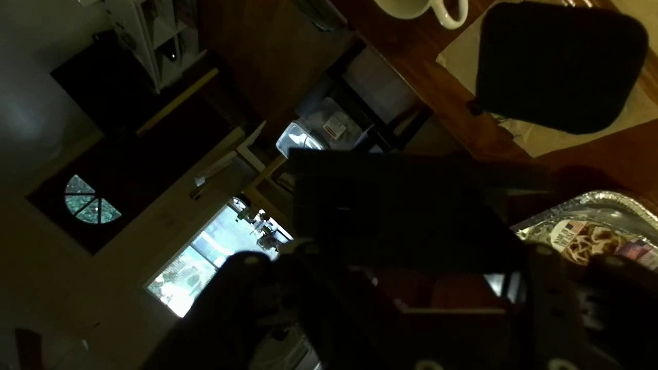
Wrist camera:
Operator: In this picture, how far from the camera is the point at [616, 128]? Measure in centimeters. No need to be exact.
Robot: Depth: 44 cm.
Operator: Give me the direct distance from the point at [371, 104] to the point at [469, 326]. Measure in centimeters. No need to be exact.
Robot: Around 215 cm.
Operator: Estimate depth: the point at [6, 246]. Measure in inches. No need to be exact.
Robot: It's about 134 in away.
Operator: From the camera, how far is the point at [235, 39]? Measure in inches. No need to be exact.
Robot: I'd estimate 118 in.
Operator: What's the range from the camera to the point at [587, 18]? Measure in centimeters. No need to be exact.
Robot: It's roughly 38 cm from the lens.
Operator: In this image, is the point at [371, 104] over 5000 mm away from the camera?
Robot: no
